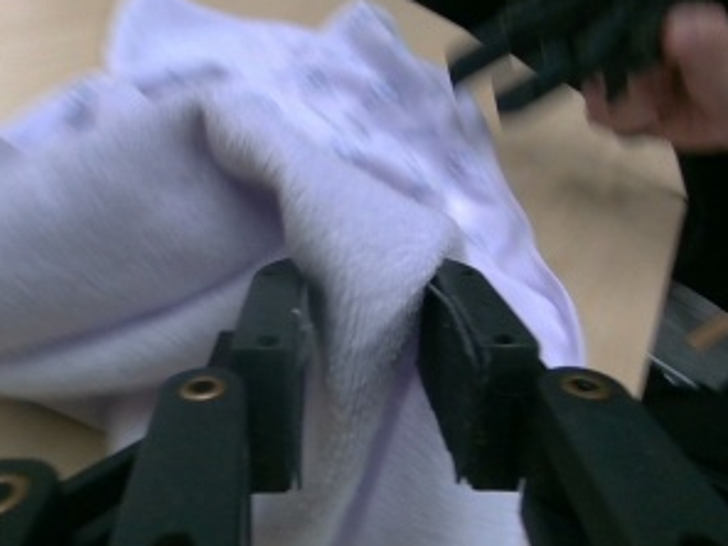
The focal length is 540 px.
Along the camera's viewing axis, pixel (x=559, y=257) is 0.351 meters out.
When pixel (x=33, y=456) and the cloth located at (x=97, y=220) are compared by camera distance, the farther is pixel (x=33, y=456).
The z-distance from the camera to pixel (x=13, y=426) is 0.166 meters.
The segment joining pixel (x=1, y=244) and the cloth located at (x=97, y=220) has a length of 0.020 meters.
Measured from the camera, pixel (x=421, y=234) is 0.108 meters away.
Looking through the camera, pixel (x=121, y=62) is about 0.311 meters away.
Pixel (x=264, y=407) sits 0.074 meters from the camera.
